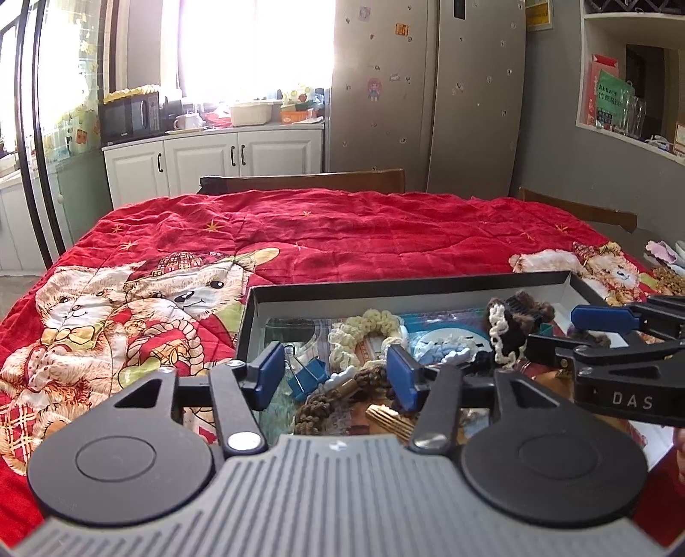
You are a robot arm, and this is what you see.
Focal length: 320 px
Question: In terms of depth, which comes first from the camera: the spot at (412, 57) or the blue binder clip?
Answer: The blue binder clip.

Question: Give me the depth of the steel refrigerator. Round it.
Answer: 117 centimetres.

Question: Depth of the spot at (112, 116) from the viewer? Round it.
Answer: 138 centimetres.

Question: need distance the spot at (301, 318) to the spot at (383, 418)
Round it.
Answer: 13 centimetres.

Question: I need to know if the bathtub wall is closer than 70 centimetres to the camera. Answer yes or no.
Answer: I can't see the bathtub wall here.

